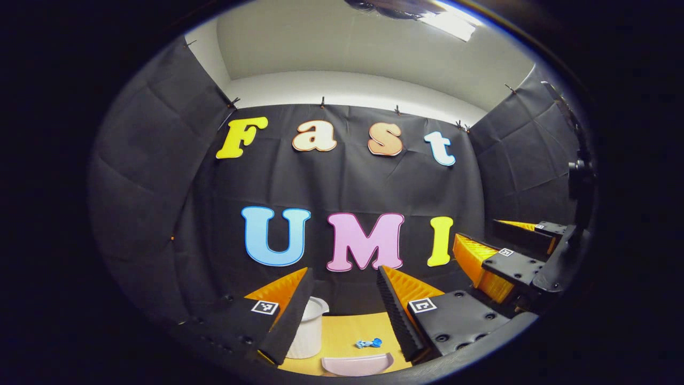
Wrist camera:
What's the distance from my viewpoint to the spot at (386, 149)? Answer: 79.6 centimetres
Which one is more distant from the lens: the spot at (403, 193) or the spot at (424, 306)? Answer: the spot at (403, 193)
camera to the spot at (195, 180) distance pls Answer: 57.7 centimetres
